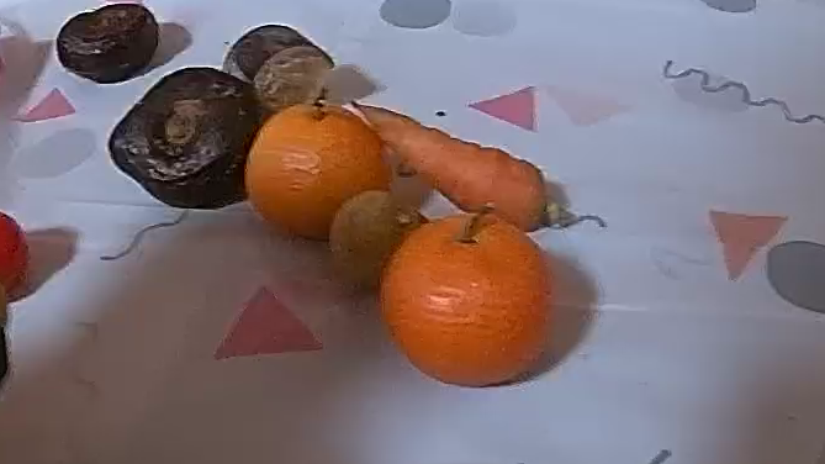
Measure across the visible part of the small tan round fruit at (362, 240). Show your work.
Physical size ≈ 2.3 cm
Endpoints: (340, 273), (392, 198)
Apparent size = √((392 - 340)² + (273 - 198)²) = 91 px
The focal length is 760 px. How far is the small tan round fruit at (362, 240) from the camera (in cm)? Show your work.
Distance = focal length × physical size / apparent size = 760 × 2.3 / 91 = 19.2 cm
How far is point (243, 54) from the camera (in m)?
0.24
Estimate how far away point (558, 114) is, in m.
0.25
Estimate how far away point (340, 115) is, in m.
0.20
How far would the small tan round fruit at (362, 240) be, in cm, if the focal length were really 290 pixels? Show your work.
Distance = focal length × physical size / apparent size = 290 × 2.3 / 91 = 7.3 cm
